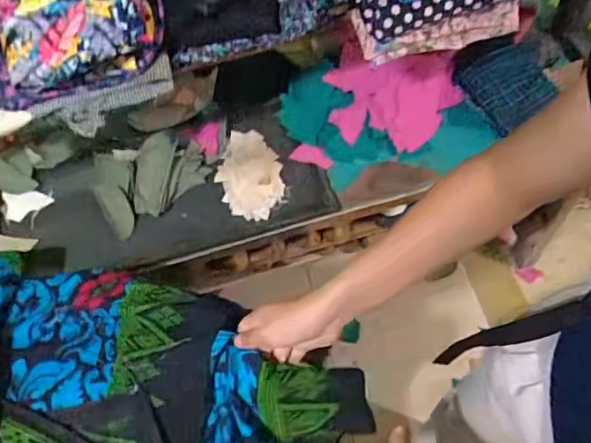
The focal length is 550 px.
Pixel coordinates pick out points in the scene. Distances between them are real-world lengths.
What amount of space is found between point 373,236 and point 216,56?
0.54 metres

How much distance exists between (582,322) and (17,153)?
0.85 m

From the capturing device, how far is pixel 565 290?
54.25 inches

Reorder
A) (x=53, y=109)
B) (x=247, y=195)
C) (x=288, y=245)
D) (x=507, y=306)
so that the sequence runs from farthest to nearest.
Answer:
(x=507, y=306) → (x=288, y=245) → (x=247, y=195) → (x=53, y=109)

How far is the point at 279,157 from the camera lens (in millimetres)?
876

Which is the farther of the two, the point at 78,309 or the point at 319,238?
the point at 319,238

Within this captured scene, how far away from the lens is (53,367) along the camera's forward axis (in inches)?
24.90

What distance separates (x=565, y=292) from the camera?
1380 millimetres

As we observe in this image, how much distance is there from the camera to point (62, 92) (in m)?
0.61

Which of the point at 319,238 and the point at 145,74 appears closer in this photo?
the point at 145,74

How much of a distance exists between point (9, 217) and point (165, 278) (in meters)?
0.28

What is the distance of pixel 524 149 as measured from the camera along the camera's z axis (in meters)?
0.45

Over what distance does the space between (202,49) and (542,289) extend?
44.38 inches

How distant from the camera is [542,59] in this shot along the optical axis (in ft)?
3.15

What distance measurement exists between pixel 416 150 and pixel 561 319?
0.44 meters

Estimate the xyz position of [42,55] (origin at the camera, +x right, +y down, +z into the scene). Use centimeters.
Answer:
(-25.9, -17.0, 55.8)

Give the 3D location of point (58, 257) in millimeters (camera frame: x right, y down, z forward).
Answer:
(-356, 54, 820)

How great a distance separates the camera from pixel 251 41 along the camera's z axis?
634 millimetres

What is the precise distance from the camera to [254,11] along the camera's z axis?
0.64 metres

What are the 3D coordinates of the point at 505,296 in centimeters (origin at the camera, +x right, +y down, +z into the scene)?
(54.3, 19.5, 140.7)

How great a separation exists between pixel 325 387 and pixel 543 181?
0.30 meters

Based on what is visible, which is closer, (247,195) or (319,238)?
(247,195)

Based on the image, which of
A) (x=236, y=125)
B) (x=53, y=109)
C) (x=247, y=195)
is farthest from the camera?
(x=236, y=125)
